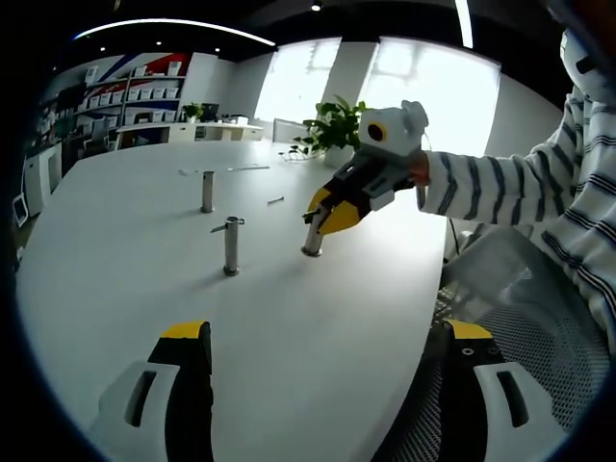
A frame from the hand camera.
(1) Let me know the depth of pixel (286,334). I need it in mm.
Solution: 162
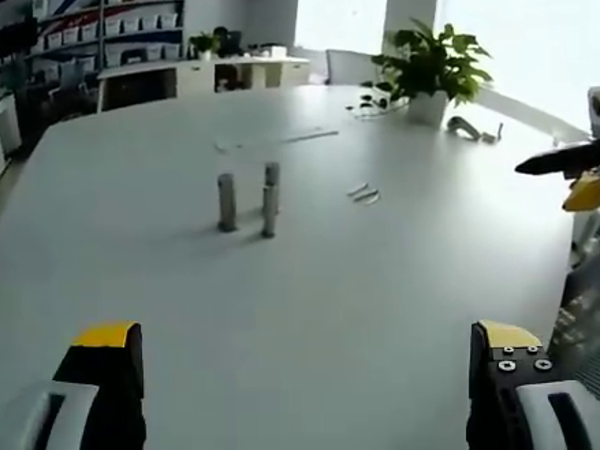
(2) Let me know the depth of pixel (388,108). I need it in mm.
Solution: 978
